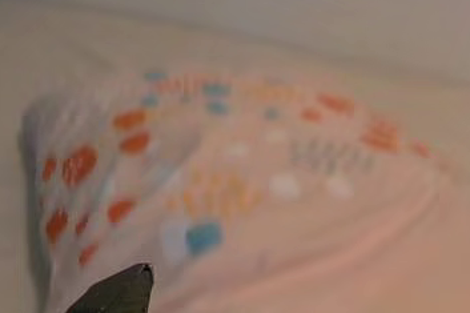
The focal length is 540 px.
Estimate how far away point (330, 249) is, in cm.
30.7
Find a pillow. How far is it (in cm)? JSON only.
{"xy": [240, 183], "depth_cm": 35.4}
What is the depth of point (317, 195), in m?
0.350
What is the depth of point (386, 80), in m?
0.928
